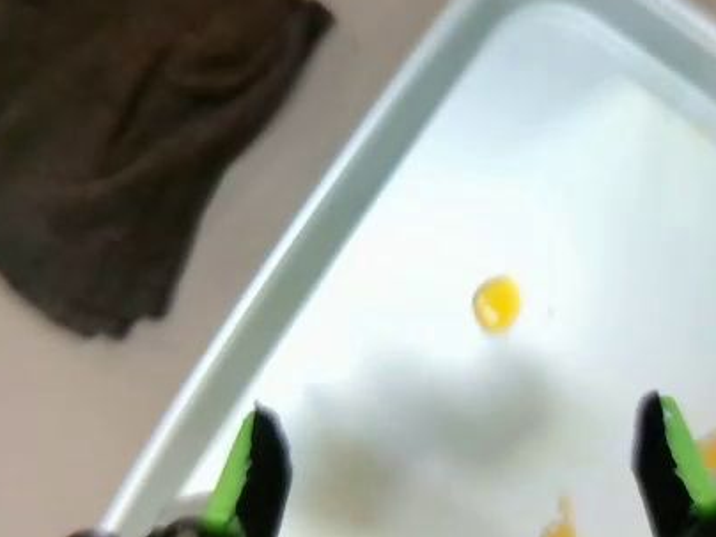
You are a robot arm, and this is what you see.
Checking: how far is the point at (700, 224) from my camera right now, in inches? 9.6 in
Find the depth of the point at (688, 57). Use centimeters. 24.0 cm
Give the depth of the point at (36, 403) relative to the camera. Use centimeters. 25.0 cm
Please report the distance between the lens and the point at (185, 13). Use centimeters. 24.5 cm
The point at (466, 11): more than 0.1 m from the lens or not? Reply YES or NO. YES
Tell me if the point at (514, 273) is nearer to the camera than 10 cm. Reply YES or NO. NO
